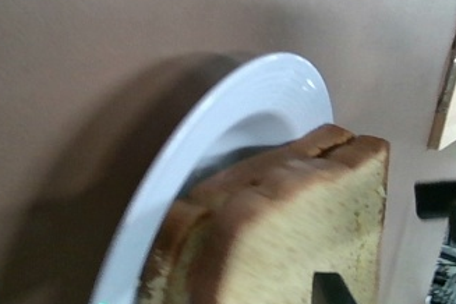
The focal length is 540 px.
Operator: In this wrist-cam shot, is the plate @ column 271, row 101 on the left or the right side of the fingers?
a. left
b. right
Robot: b
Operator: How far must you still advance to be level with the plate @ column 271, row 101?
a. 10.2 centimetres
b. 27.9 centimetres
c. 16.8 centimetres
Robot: a
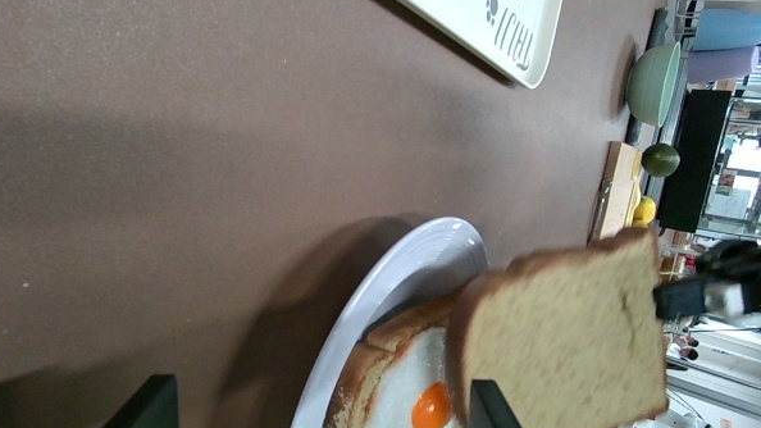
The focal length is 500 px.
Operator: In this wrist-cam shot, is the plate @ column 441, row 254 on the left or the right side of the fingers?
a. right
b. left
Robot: a
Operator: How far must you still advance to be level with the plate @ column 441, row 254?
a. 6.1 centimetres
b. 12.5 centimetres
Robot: b
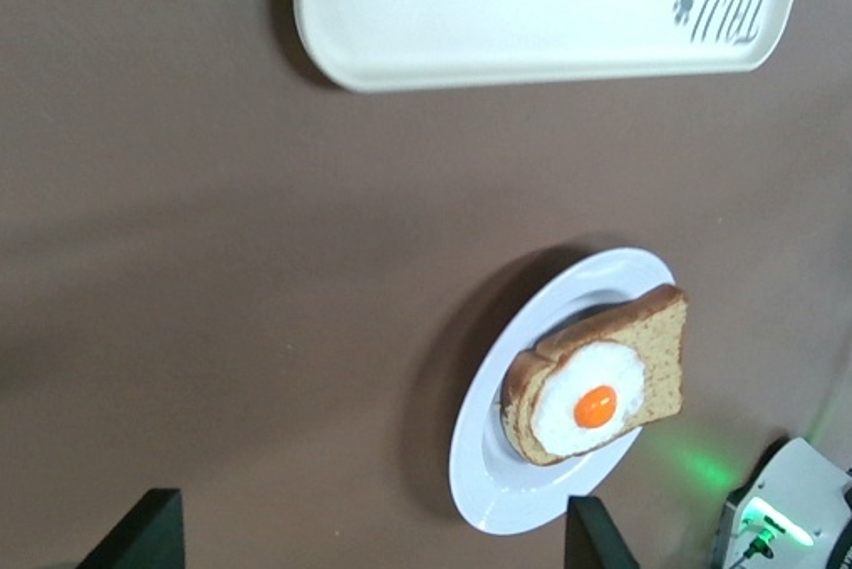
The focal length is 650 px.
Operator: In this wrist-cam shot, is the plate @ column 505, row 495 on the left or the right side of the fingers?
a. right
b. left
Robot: a
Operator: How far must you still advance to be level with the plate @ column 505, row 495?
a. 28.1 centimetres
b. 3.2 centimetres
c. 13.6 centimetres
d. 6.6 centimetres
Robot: a
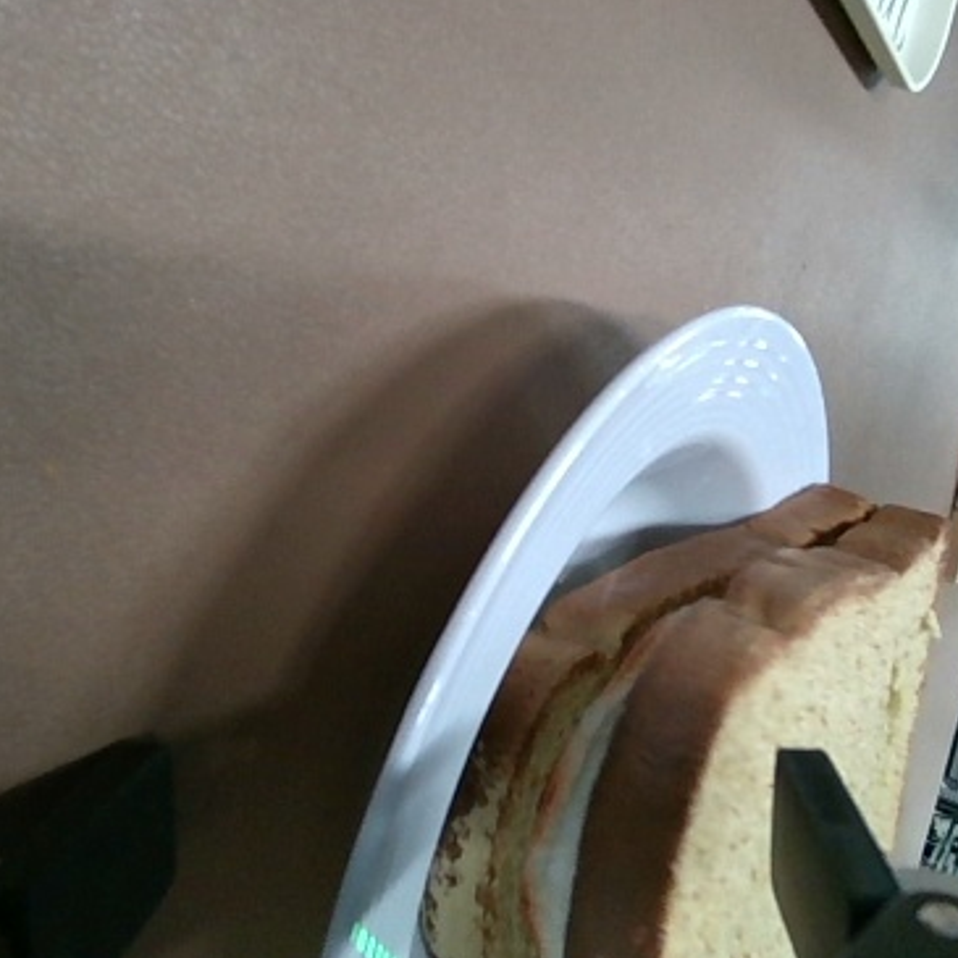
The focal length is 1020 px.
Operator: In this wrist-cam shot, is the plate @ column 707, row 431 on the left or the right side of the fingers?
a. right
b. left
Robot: a
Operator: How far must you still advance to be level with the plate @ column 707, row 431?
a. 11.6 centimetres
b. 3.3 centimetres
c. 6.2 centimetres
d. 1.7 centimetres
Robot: c
